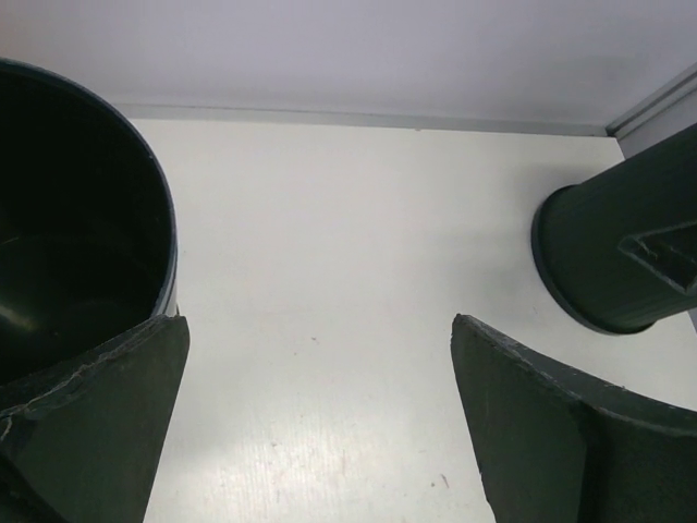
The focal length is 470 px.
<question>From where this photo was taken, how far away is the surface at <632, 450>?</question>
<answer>Approximately 6.5 centimeters</answer>
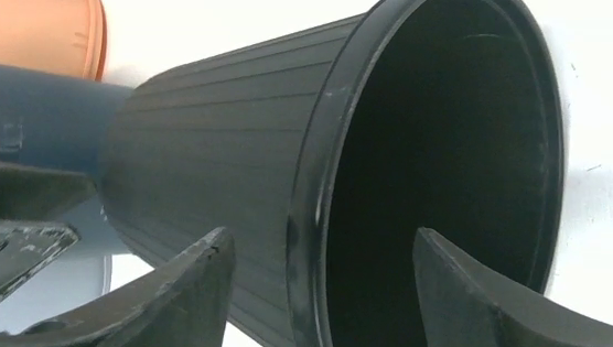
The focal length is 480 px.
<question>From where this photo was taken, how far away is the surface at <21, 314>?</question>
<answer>Approximately 63.7 centimeters</answer>
